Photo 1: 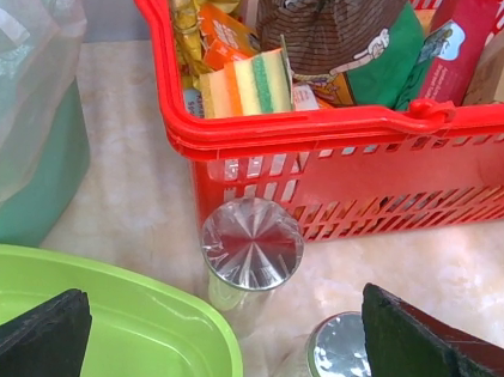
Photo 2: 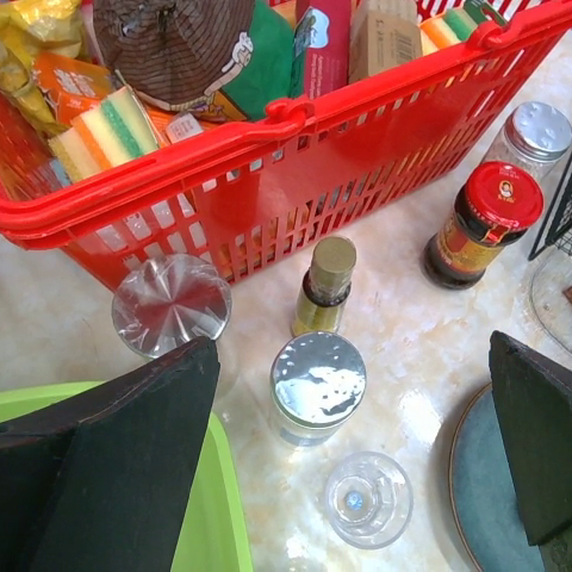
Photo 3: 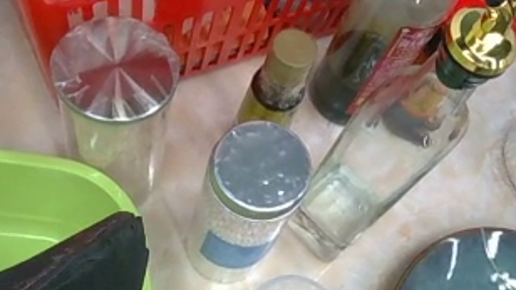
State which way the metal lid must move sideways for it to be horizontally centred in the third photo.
right
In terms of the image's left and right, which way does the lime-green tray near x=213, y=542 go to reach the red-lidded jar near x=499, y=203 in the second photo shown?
right
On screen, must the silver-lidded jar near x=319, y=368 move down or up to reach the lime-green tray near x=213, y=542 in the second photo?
down
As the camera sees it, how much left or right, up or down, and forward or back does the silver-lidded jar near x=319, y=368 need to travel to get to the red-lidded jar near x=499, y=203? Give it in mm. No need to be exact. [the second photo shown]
right by 139 / up by 116 / forward by 93
